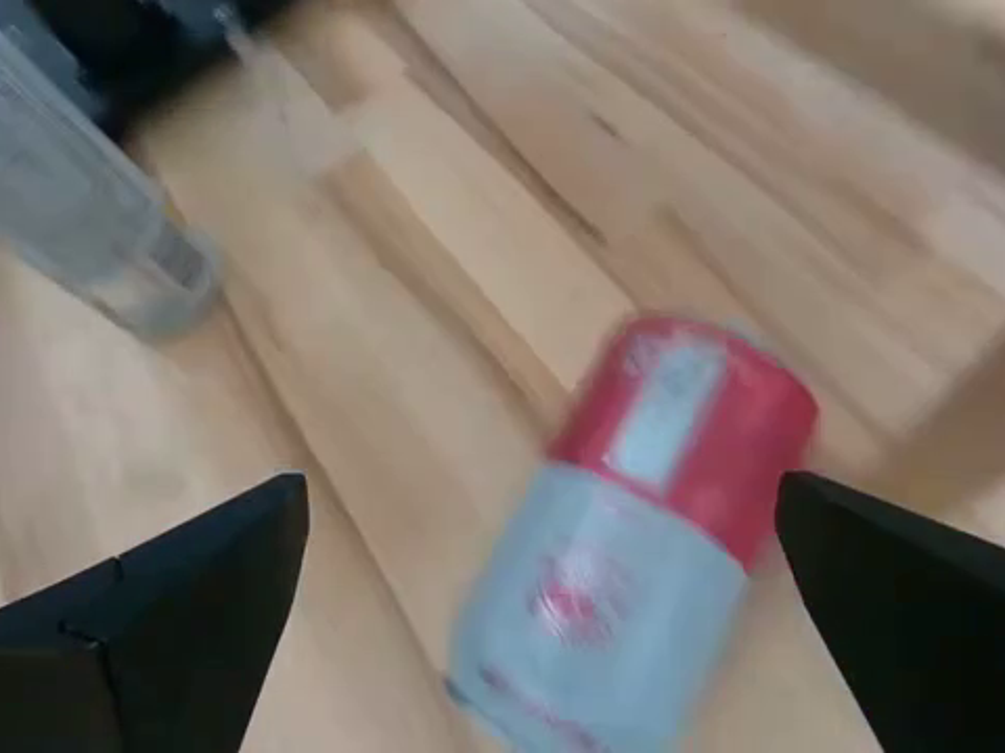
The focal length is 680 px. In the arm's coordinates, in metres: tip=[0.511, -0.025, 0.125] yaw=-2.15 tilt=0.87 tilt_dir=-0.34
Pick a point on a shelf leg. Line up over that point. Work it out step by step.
Shelf leg: at (995, 398)
Going straight down, the gripper lands at: (602, 573)
Gap right in the image: about 0.125 m
Gap up in the image: about 0.061 m
Image right, in the arm's axes = (cos(yaw), sin(yaw)) = (cos(-2.15), sin(-2.15)) = (-0.547, -0.837)
Image up, in the arm's axes = (-sin(yaw), cos(yaw)) = (0.837, -0.547)
Move = gap right * image right + gap up * image up = 0.125 * (-0.547, -0.837) + 0.061 * (0.837, -0.547) = (-0.017, -0.138) m
Goal = tip + move = (0.511, -0.025) + (-0.017, -0.138) = (0.494, -0.163) m
Length of the move = sqrt((-0.017)^2 + (-0.138)^2) = 0.139 m
Lined up before moving (within 0.02 m)? 0.139 >= 0.02, so no
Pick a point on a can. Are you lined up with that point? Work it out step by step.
Can: at (645, 521)
Going straight down, the gripper lands at: (602, 573)
Gap right in the image: about 0.012 m
Gap up in the image: about 0.011 m
Image right, in the arm's axes = (cos(yaw), sin(yaw)) = (cos(-2.15), sin(-2.15)) = (-0.547, -0.837)
Image up, in the arm's axes = (-sin(yaw), cos(yaw)) = (0.837, -0.547)
Move = gap right * image right + gap up * image up = 0.012 * (-0.547, -0.837) + 0.011 * (0.837, -0.547) = (0.003, -0.016) m
Goal = tip + move = (0.511, -0.025) + (0.003, -0.016) = (0.514, -0.041) m
Length of the move = sqrt(0.003^2 + (-0.016)^2) = 0.016 m
Lined up (within 0.02 m)? 0.016 < 0.02, so yes
